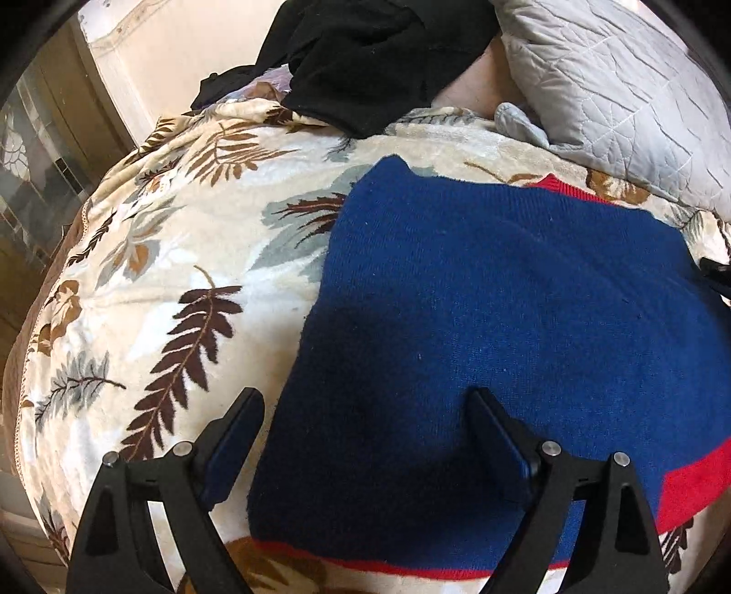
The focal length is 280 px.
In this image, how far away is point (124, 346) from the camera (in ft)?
0.552

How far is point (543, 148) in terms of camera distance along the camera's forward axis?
21.8 centimetres

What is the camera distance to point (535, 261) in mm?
135

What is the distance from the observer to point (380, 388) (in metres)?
0.116

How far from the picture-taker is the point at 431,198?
0.540 ft

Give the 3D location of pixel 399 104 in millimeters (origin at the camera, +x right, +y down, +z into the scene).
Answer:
(44, -263, 279)

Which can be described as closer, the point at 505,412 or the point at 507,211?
the point at 505,412

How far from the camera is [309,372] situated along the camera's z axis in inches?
4.87

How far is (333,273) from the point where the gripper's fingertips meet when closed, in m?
0.060

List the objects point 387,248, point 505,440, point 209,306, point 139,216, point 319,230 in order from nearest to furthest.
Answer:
point 505,440 < point 387,248 < point 209,306 < point 319,230 < point 139,216

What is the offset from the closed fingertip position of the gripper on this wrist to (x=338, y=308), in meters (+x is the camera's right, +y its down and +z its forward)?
(-0.012, -0.038, 0.005)

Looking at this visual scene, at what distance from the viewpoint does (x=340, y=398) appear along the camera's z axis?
11.6cm

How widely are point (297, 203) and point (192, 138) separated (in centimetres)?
31.6

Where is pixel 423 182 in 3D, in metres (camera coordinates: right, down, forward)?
(0.041, -0.090, 0.174)

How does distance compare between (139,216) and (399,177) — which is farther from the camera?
(139,216)

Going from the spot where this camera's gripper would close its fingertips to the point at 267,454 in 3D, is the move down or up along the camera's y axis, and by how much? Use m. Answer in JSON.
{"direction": "down", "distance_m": 0.027}

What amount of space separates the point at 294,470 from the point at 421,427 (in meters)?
0.056

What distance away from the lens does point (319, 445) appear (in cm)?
10.8

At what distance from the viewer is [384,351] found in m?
0.123

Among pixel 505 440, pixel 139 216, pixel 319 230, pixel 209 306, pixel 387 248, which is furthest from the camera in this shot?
pixel 139 216

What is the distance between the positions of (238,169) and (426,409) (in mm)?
316

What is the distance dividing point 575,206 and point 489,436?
0.610ft

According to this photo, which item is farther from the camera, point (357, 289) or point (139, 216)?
point (139, 216)

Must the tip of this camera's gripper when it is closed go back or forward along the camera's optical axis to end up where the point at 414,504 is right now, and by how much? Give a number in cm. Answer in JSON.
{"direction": "back", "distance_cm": 3.9}

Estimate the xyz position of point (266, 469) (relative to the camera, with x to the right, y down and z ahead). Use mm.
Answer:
(-43, 68, 105)

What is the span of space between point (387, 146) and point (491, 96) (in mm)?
211

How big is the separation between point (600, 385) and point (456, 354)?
0.259ft
